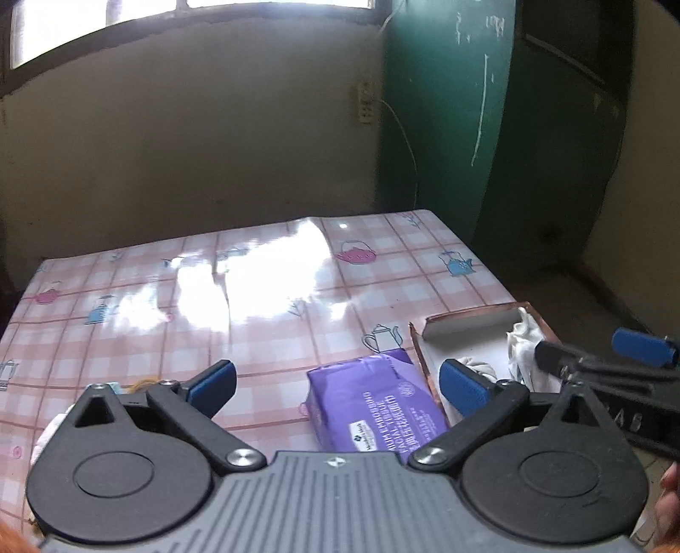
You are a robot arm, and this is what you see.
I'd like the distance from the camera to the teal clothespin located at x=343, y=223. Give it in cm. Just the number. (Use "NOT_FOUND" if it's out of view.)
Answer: NOT_FOUND
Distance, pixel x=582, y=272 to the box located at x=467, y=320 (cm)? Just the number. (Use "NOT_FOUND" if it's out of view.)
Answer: 122.4
